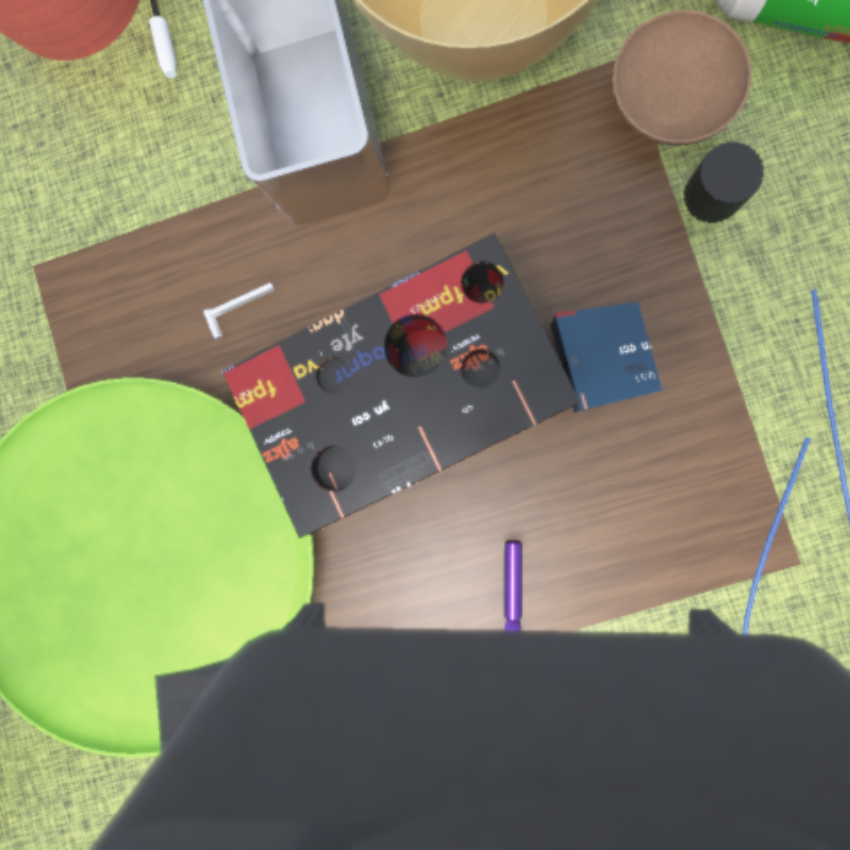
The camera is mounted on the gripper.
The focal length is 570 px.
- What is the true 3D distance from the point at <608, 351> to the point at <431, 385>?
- around 12cm
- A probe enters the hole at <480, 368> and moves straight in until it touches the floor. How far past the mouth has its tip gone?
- around 2cm
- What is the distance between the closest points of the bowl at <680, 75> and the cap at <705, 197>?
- around 1cm
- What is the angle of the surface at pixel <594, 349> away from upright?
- around 60°
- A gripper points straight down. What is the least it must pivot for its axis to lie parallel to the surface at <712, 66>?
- around 60°
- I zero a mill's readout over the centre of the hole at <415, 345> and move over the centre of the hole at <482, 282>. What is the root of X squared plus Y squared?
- around 5cm
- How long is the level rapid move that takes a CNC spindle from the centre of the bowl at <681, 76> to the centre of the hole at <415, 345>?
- around 23cm
